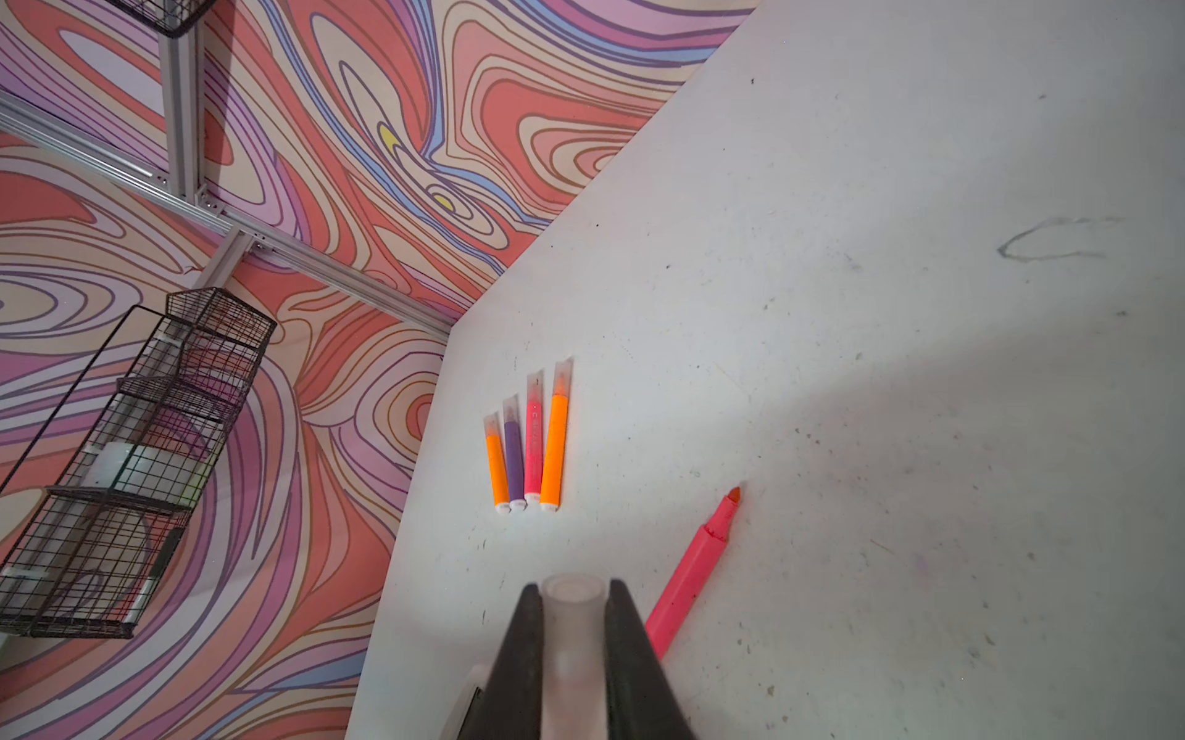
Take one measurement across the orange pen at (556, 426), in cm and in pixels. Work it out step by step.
Real span ≈ 13.7 cm
Endpoints: (549, 510), (562, 360)
Span in the image = sqrt((562 - 549)^2 + (510 - 360)^2) = 151 px
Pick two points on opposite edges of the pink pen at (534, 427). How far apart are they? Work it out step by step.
Real span ≈ 13.1 cm
Endpoints: (534, 374), (534, 502)
Span in the image = 502 - 374 = 128 px
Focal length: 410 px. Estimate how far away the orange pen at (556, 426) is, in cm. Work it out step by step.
Depth = focal length * real span / span in the image = 410 * 13.7 / 151 = 37.2 cm
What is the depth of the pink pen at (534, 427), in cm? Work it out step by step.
Depth = focal length * real span / span in the image = 410 * 13.1 / 128 = 42.0 cm
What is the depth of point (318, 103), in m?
0.546
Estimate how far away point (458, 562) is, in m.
0.453
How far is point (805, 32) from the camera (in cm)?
31.0
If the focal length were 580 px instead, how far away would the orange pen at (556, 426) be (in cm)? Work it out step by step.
Depth = focal length * real span / span in the image = 580 * 13.7 / 151 = 52.6 cm
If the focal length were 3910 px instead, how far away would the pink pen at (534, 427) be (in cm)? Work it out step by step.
Depth = focal length * real span / span in the image = 3910 * 13.1 / 128 = 400.2 cm
